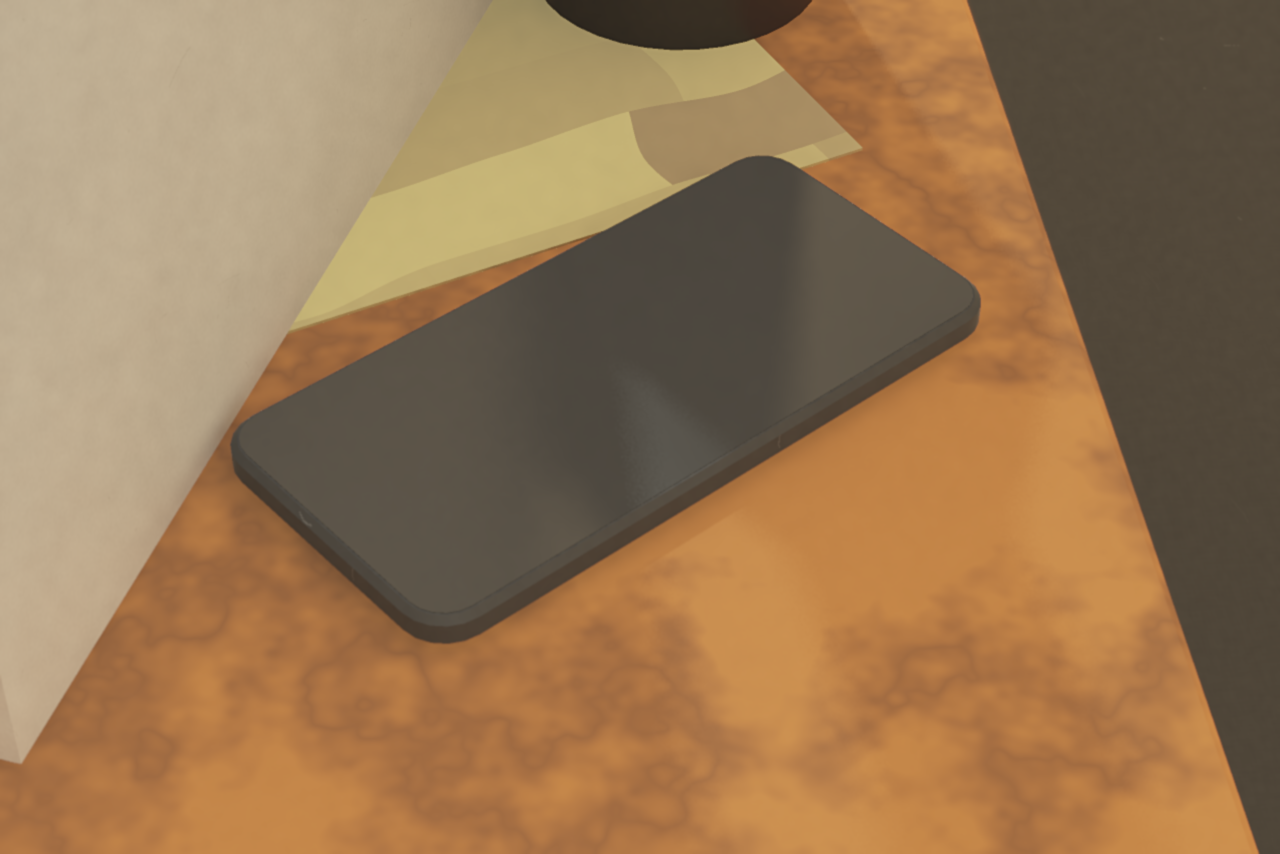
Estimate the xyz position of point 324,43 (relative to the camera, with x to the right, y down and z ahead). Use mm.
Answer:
(-68, -83, 557)

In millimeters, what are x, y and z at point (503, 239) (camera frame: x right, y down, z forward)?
(-32, -43, 597)

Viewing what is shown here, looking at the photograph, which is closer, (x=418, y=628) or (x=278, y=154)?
(x=418, y=628)

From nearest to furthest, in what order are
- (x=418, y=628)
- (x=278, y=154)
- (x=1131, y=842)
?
1. (x=1131, y=842)
2. (x=418, y=628)
3. (x=278, y=154)

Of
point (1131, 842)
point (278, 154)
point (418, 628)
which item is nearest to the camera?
point (1131, 842)

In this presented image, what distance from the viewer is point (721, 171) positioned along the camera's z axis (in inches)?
23.74

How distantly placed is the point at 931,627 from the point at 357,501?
0.386ft

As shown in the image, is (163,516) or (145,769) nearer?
(145,769)

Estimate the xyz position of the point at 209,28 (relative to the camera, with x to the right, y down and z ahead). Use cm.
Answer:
(-8.3, -7.7, 49.5)

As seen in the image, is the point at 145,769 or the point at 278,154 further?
the point at 278,154

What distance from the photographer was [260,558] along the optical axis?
0.52 meters

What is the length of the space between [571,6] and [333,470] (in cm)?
18.3

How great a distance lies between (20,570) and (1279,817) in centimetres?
122.4

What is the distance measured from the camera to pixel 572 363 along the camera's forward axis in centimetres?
55.2

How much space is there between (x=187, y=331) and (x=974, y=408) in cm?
16.9

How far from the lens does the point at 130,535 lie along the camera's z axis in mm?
508

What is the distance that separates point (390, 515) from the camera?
0.52 m

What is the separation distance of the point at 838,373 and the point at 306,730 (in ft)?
0.46

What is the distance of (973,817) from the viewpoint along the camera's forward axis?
473 millimetres

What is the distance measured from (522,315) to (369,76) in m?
0.07

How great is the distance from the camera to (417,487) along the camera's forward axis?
1.716 ft

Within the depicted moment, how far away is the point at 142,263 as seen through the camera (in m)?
0.49

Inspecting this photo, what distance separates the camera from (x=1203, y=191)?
2.02 meters
